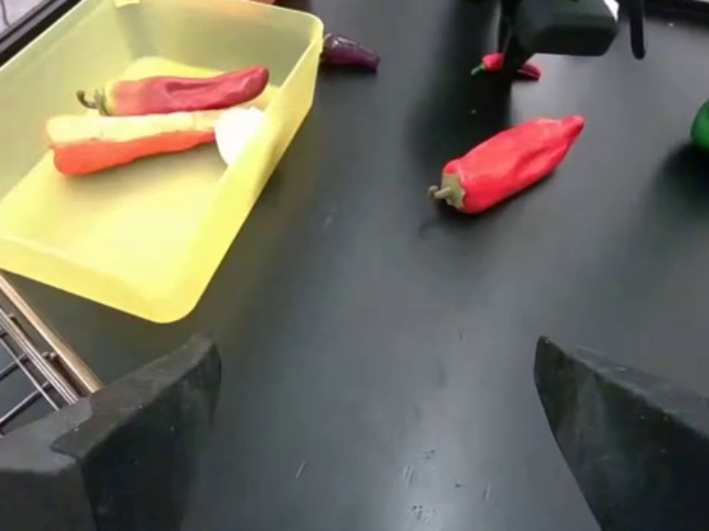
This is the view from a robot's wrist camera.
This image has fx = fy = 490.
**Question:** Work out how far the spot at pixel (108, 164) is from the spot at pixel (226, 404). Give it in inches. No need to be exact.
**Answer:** 8 inches

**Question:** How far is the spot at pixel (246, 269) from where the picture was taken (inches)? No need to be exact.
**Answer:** 13 inches

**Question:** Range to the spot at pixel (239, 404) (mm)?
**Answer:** 272 millimeters

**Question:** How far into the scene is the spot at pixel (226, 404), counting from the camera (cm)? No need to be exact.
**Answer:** 27 centimeters

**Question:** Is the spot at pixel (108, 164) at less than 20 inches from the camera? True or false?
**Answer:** true

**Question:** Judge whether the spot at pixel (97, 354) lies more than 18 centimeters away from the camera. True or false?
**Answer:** true

